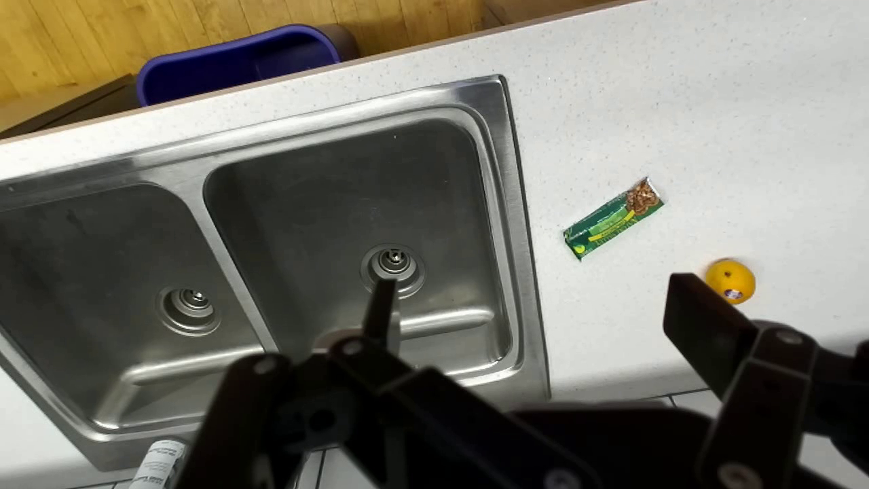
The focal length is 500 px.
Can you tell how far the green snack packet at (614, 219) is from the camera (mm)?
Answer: 658 millimetres.
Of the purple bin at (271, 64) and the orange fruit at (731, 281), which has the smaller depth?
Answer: The orange fruit.
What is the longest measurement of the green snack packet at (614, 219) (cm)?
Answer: 13.0 centimetres.
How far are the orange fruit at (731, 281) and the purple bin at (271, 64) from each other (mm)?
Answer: 841 millimetres.
